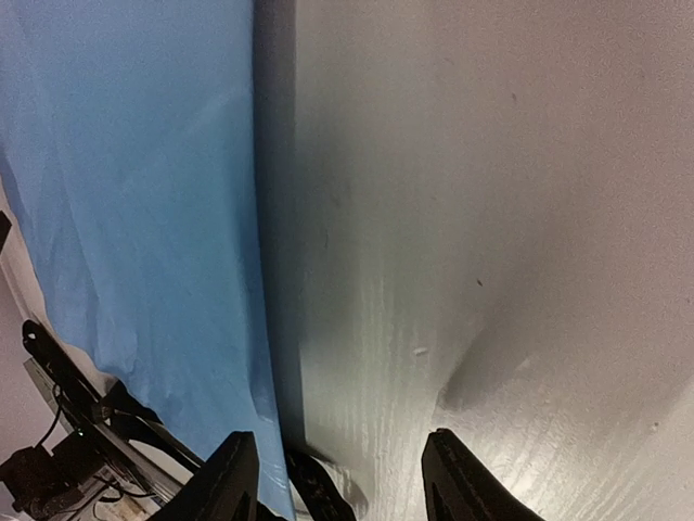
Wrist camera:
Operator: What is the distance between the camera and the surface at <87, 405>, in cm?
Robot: 32.8
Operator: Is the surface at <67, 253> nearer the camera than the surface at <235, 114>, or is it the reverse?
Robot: surface at <235, 114>
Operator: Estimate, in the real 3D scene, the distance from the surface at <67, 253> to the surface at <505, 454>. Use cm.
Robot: 23.9
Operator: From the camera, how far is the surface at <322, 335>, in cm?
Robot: 10.6
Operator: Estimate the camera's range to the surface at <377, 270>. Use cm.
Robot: 8.8
